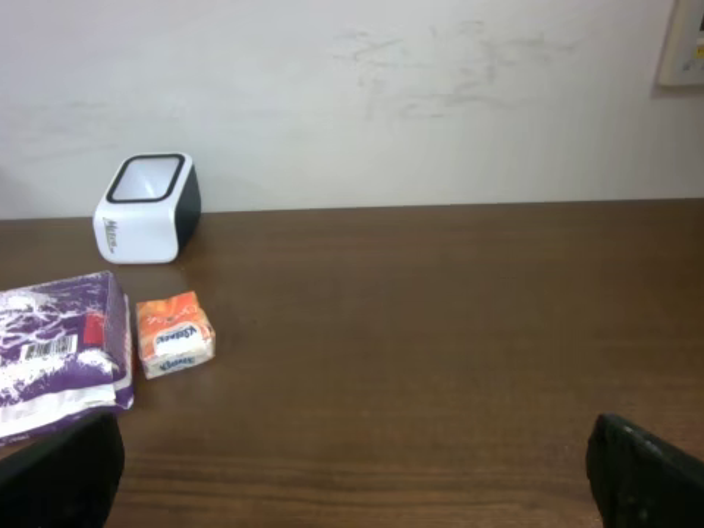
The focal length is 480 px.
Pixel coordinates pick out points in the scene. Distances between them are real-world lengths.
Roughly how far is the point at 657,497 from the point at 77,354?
32.4 cm

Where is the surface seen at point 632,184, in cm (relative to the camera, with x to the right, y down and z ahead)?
(36.1, -10.3, 60.7)

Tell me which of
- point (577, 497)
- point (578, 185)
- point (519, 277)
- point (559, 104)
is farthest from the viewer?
point (578, 185)

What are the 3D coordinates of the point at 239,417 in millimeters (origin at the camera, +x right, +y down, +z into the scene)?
(-76, 104, 324)

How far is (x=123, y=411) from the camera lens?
33.4 cm

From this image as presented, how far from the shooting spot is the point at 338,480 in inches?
10.96

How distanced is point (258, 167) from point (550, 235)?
1.202 feet

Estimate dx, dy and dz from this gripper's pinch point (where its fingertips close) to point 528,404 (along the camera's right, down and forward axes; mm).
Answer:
(120, 61, 227)

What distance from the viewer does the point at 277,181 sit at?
0.625 m

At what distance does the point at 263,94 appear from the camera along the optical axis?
572mm

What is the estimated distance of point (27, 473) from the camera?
6.9cm

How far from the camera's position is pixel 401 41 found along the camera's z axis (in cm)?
53.7

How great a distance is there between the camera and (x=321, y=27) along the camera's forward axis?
1.751 ft

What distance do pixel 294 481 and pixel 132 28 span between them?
52.4 centimetres

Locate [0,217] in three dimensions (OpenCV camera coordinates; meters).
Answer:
(-0.498, -0.066, 0.668)

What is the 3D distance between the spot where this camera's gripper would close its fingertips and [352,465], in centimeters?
21.1

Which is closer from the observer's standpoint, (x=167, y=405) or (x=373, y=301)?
(x=167, y=405)

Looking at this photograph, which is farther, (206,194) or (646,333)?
(206,194)

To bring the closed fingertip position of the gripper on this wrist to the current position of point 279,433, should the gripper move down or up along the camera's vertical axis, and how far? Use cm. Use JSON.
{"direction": "down", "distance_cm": 7.6}

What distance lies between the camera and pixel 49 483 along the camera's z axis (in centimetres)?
7.3

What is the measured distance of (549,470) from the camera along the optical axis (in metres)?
0.278

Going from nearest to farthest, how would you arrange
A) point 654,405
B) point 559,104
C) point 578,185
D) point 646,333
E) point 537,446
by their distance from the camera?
point 537,446, point 654,405, point 646,333, point 559,104, point 578,185

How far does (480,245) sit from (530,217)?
104 mm

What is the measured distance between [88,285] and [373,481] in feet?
0.878

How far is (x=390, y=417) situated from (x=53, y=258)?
45.3 centimetres

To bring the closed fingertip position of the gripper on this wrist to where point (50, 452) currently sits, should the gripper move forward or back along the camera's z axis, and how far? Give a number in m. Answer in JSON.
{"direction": "back", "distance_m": 0.021}

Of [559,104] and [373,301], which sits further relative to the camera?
[559,104]
